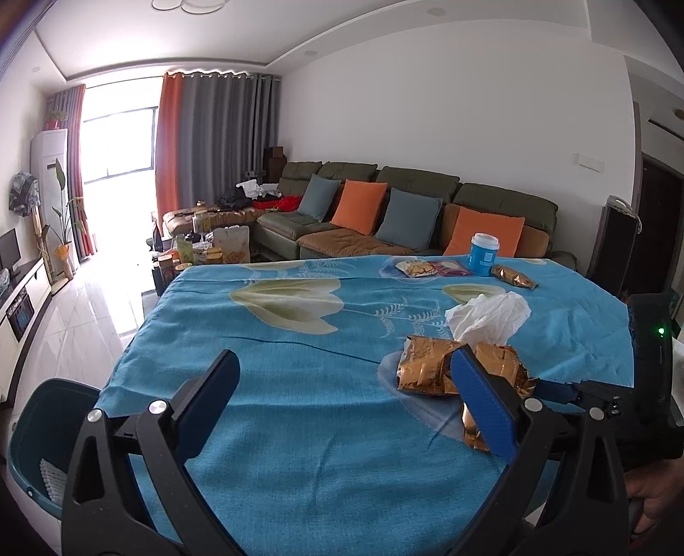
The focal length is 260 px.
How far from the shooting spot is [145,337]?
8.97 inches

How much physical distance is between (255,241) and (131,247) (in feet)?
6.496

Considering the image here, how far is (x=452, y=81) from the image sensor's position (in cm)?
155.6

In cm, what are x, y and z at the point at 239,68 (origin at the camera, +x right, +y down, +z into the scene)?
(-150.1, -296.0, 261.3)

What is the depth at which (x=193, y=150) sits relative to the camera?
2.861 metres

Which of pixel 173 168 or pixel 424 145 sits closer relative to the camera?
pixel 424 145

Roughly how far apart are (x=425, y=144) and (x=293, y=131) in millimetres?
2112

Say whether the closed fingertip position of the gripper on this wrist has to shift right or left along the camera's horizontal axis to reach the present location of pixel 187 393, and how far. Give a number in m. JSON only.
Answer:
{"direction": "left", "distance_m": 0.054}

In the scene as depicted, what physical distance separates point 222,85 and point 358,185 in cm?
282.1

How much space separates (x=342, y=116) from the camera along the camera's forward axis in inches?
99.58

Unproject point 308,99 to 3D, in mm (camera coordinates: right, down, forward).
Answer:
(-488, -2336, 2873)

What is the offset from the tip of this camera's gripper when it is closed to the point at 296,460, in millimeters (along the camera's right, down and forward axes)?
(-32, 89, 13)

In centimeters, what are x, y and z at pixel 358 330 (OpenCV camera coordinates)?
(1.5, 6.1, 29.4)

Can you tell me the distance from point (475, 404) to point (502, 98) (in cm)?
214.2

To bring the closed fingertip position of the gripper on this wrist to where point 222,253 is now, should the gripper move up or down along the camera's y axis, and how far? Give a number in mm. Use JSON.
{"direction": "up", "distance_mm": 137}

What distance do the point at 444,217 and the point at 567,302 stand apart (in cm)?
129.8

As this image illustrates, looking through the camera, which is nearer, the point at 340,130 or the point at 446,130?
the point at 446,130

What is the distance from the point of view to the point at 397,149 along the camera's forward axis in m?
2.142

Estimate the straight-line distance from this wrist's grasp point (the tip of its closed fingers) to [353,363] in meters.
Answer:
0.124

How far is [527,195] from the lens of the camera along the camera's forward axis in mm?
1323

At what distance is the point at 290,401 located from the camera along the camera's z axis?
193mm

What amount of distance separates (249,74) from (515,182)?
3.807m

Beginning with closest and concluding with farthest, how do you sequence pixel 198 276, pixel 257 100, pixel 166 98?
pixel 198 276
pixel 166 98
pixel 257 100

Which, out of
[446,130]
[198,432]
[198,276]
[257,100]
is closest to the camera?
[198,432]

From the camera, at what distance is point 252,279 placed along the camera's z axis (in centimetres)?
38.7

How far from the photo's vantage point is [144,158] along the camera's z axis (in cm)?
251.6
